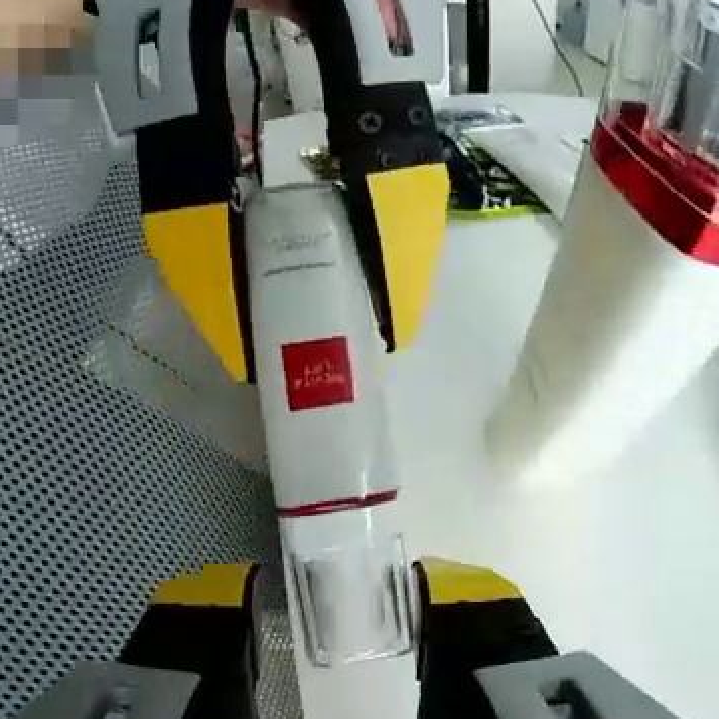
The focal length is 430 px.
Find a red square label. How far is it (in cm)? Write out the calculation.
Pixel: (317, 365)
Edges: (313, 340), (322, 406)
Size in the image = √((322 - 313)² + (406 - 340)²) = 67 px
Real size ≈ 1.5 cm
Depth = focal length · real size / size in the image = 430 · 1.5 / 67 = 9.6 cm
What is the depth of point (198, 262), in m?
0.092
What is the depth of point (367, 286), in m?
0.108
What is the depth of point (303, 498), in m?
0.089
